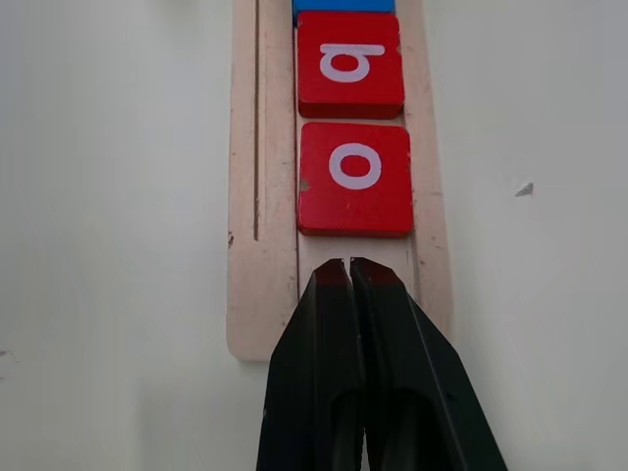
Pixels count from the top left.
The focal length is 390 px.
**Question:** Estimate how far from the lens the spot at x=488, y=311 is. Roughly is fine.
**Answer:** around 0.11 metres

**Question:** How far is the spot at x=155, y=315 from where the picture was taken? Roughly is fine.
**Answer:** around 0.11 metres

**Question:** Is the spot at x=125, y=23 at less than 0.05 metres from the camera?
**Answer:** no

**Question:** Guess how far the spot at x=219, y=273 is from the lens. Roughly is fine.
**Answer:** around 0.11 metres

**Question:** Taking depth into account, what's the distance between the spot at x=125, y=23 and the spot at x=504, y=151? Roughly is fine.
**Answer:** around 0.13 metres

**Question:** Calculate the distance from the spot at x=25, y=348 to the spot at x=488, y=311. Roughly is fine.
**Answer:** around 0.13 metres

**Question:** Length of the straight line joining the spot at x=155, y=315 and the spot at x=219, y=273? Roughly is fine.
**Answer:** around 0.02 metres

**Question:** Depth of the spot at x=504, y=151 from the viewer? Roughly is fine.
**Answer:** around 0.12 metres

